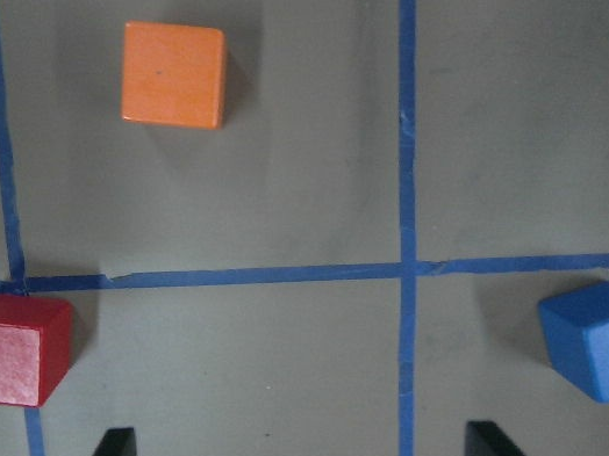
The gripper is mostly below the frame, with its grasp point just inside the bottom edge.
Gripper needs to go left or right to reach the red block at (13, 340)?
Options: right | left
left
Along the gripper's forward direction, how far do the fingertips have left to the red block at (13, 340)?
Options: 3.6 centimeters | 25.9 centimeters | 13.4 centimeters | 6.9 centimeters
13.4 centimeters
